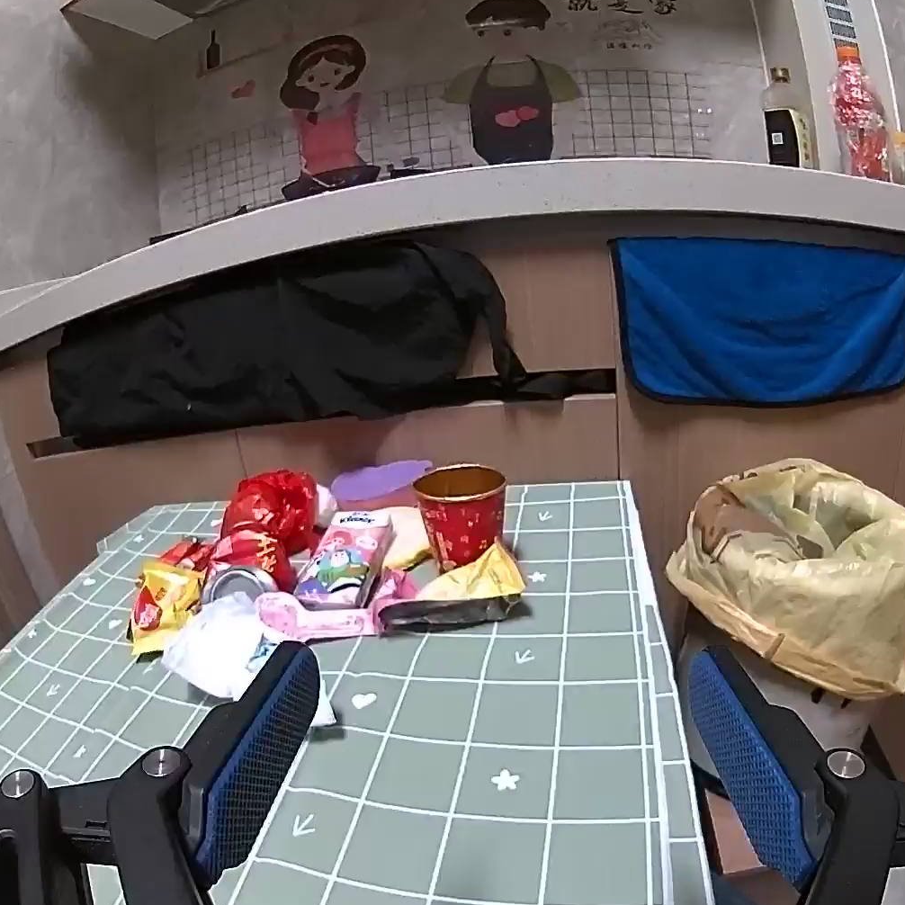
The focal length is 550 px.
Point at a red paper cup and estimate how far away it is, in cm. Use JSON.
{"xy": [460, 514], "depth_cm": 39.9}
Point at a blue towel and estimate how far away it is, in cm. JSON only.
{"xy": [766, 319], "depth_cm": 49.9}
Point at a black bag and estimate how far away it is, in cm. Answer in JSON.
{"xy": [265, 346], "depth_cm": 54.2}
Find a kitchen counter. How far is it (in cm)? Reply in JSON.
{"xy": [501, 198], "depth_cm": 46.4}
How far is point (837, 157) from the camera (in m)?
0.69
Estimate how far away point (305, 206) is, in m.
0.47
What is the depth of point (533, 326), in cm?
53.6
